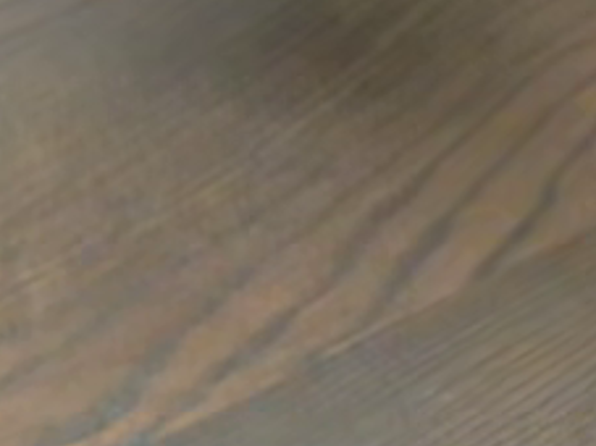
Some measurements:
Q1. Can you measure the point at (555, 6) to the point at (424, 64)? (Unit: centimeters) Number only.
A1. 6.1

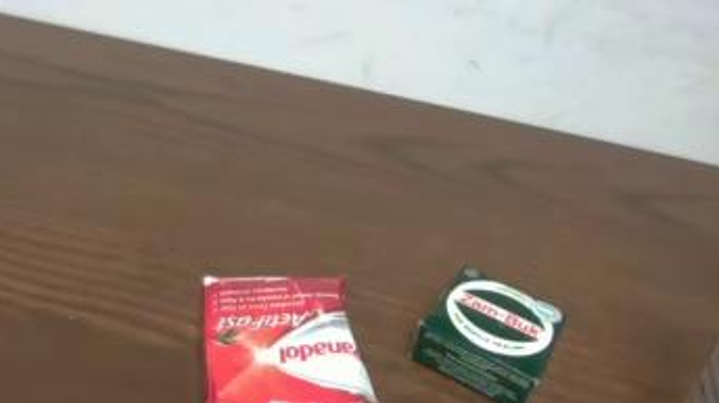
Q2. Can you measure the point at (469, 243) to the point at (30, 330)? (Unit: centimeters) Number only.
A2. 25.6

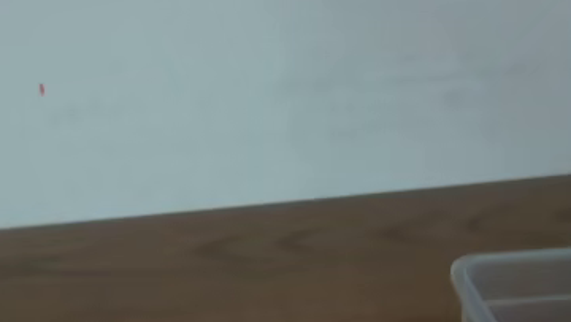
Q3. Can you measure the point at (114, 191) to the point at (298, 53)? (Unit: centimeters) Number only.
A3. 27.2

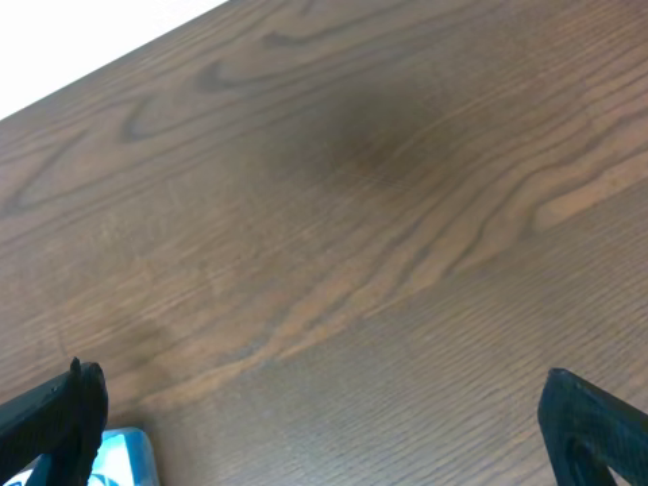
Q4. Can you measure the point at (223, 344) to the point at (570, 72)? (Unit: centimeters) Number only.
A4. 36.5

